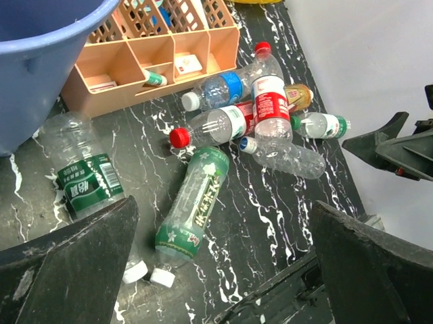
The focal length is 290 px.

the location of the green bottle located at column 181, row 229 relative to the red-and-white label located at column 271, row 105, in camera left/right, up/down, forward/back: 13.8 cm to the left, 19.0 cm down and 10.6 cm back
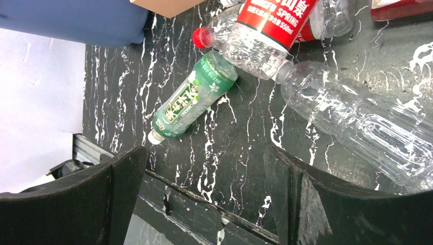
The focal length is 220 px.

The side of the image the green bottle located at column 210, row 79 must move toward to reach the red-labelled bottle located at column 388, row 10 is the right.
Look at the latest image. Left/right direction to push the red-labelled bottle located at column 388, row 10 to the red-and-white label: left.
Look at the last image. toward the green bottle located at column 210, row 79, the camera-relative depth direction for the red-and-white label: farther
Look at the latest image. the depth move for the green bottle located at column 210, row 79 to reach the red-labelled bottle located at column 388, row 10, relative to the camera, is closer
